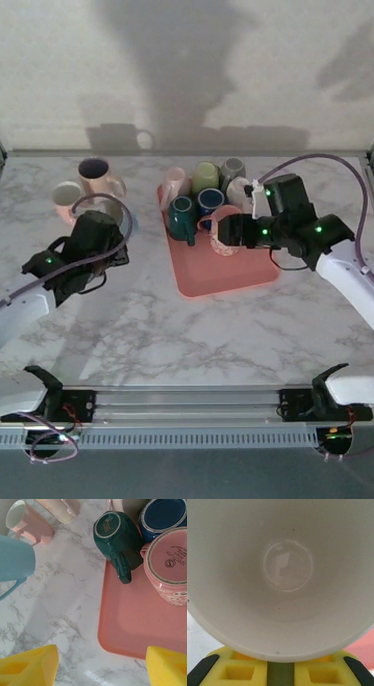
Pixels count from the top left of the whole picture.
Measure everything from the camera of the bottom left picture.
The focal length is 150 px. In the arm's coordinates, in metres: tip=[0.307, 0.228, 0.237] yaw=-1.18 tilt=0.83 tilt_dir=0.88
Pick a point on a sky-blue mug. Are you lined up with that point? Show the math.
Sky-blue mug: pixel (3, 557)
Going straight down, the gripper lands at: (156, 643)
Error right in the image ≈ -0.179 m
Error up in the image ≈ 0.124 m
Image right, in the arm's axes = (cos(yaw), sin(yaw)) = (cos(-1.18), sin(-1.18)) = (0.381, -0.925)
Image up, in the arm's axes = (-sin(yaw), cos(yaw)) = (0.925, 0.381)
Move = error right * image right + error up * image up = -0.179 * (0.381, -0.925) + 0.124 * (0.925, 0.381) = (0.047, 0.213) m
New position = tip + move = (0.307, 0.228) + (0.047, 0.213) = (0.354, 0.441) m
Distance to move = sqrt(0.047^2 + 0.213^2) = 0.218 m
Lined up (within 0.02 m)? 0.218 >= 0.02, so no
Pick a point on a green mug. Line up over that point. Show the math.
Green mug: pixel (117, 532)
Going straight down, the gripper lands at: (156, 643)
Error right in the image ≈ -0.027 m
Error up in the image ≈ 0.167 m
Image right, in the arm's axes = (cos(yaw), sin(yaw)) = (cos(-1.18), sin(-1.18)) = (0.381, -0.925)
Image up, in the arm's axes = (-sin(yaw), cos(yaw)) = (0.925, 0.381)
Move = error right * image right + error up * image up = -0.027 * (0.381, -0.925) + 0.167 * (0.925, 0.381) = (0.144, 0.089) m
New position = tip + move = (0.307, 0.228) + (0.144, 0.089) = (0.451, 0.317) m
Distance to move = sqrt(0.144^2 + 0.089^2) = 0.169 m
Lined up to begin with (within 0.02 m)? 0.169 >= 0.02, so no
